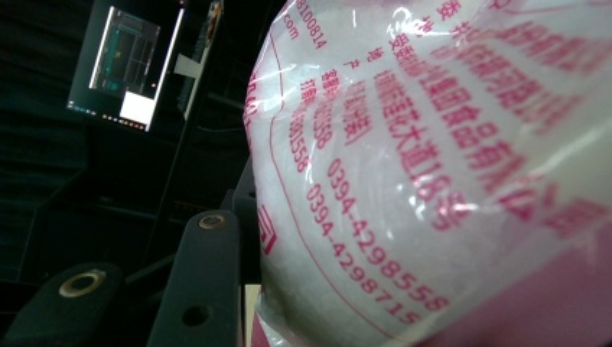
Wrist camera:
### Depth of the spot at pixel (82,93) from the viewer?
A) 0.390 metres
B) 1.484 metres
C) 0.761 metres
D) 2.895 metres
B

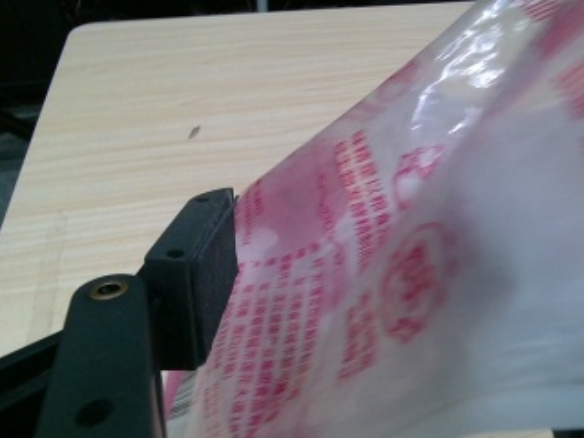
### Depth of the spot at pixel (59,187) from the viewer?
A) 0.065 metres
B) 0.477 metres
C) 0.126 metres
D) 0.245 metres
D

